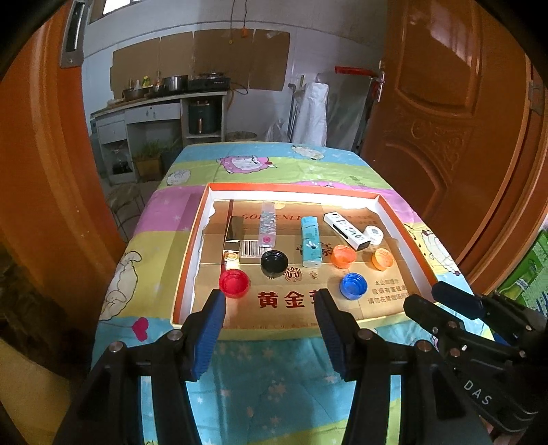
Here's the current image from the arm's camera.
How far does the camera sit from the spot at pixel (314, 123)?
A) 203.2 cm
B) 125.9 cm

B

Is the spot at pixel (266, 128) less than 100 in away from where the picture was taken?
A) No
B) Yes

B

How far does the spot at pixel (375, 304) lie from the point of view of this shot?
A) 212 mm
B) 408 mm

A

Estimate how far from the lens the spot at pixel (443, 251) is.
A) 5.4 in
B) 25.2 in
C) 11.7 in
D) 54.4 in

C

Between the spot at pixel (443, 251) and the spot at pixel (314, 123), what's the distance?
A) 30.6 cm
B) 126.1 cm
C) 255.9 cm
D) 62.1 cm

B

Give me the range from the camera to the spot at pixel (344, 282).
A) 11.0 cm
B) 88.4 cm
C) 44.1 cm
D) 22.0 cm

D

